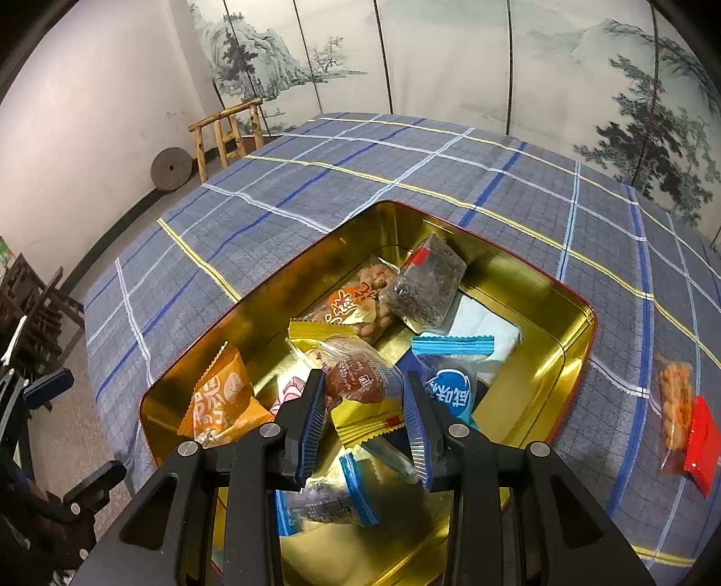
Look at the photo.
distance camera pixel (224, 374) 14.8 cm
Does pixel (196, 212) appear closer to the camera than pixel (277, 401) in this picture? Yes or no? no
Is pixel (137, 265) more in the foreground than pixel (562, 477)? Yes or no? no
